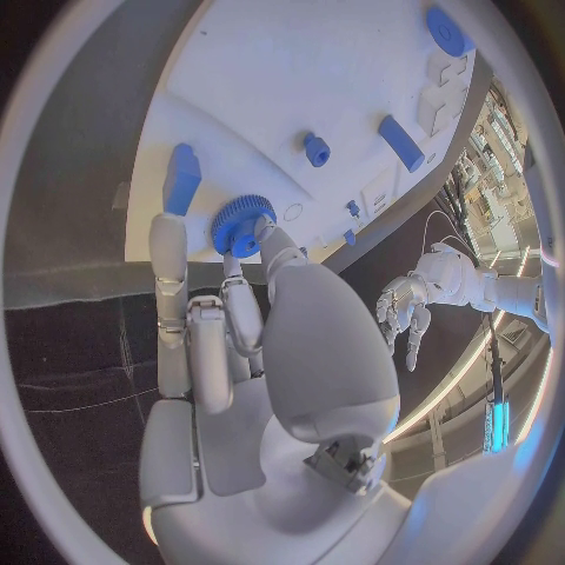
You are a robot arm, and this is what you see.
<question>Which object lies further away from the lens, the blue block at <181, 177> or the gear at <245, 224>? Answer in a sentence.</question>
<answer>Between the blue block at <181, 177> and the gear at <245, 224>, the one lying at greater depth is the gear.</answer>
<question>distance from camera to the spot at pixel <317, 181>? Answer in a sentence.</question>
<answer>The spot at pixel <317, 181> lies at roughly 11.9 centimeters from the camera.</answer>
<question>farther from camera: the spot at pixel <159, 167> or the spot at pixel <238, 206>? Answer in a sentence.</question>
<answer>Checking the spot at pixel <159, 167> against the spot at pixel <238, 206>, the farther from the camera turns out to be the spot at pixel <238, 206>.</answer>
<question>How far does the gear at <245, 224> sit from the blue block at <181, 177>? Answer in a sentence.</question>
<answer>The distance separating the blue block at <181, 177> and the gear at <245, 224> is roughly 6.6 centimeters.</answer>
<question>Say the depth of the spot at pixel <383, 260>. Answer in a sentence.</question>
<answer>The distance between the lens and the spot at pixel <383, 260> is 68.0 centimeters.</answer>
<question>Taking depth into account, what's the distance between the spot at pixel <153, 361> and the spot at pixel <317, 181>? Answer in a sentence.</question>
<answer>The spot at pixel <153, 361> and the spot at pixel <317, 181> are 69.7 centimeters apart.</answer>
